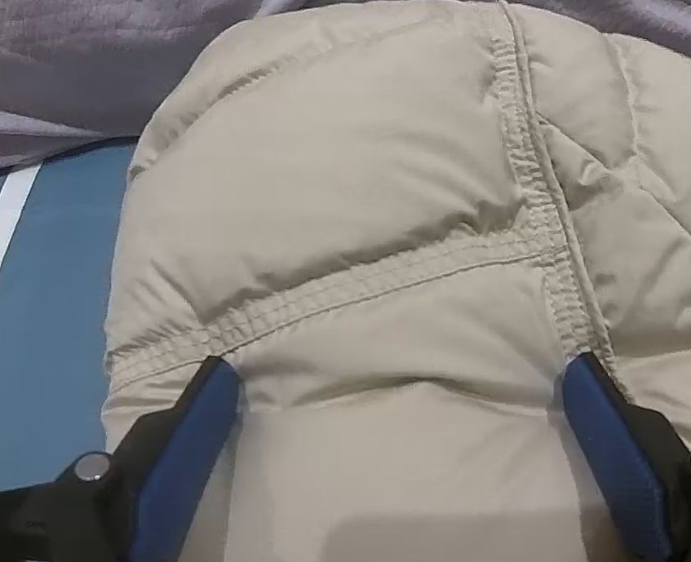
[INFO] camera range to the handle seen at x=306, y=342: Handle not visible.
[INFO] sensor-to-point x=255, y=276 distance: 0.120 meters.
[INFO] pixel of the beige puffer jacket: x=422, y=228
